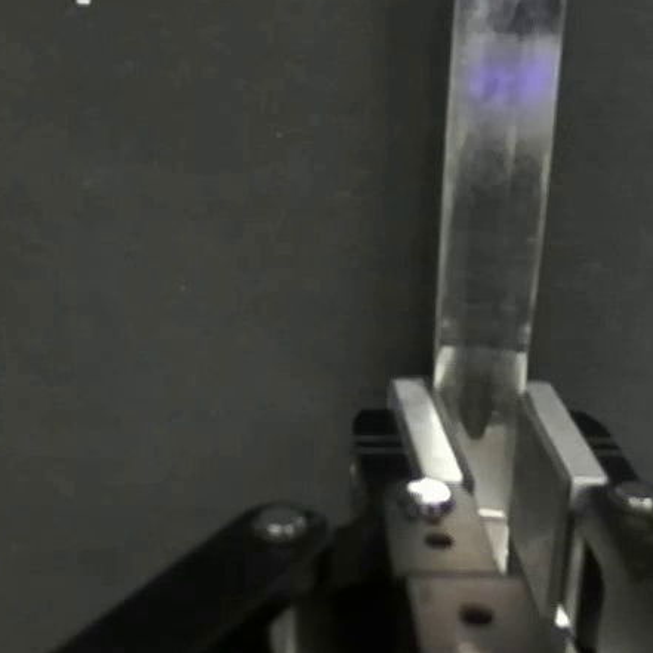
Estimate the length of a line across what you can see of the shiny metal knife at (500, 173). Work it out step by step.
Actual size ~ 1.5 cm
Endpoints: (444, 169), (549, 177)
Apparent size = sqrt((549 - 444)**2 + (177 - 169)**2) = 105 px
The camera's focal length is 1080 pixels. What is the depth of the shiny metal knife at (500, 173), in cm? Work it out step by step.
Depth = focal length * actual size / apparent size = 1080 * 1.5 / 105 = 15.4 cm
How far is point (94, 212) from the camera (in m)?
0.18
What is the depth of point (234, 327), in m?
0.19
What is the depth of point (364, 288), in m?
0.19
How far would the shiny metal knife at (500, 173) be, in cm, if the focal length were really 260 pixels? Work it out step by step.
Depth = focal length * actual size / apparent size = 260 * 1.5 / 105 = 3.7 cm
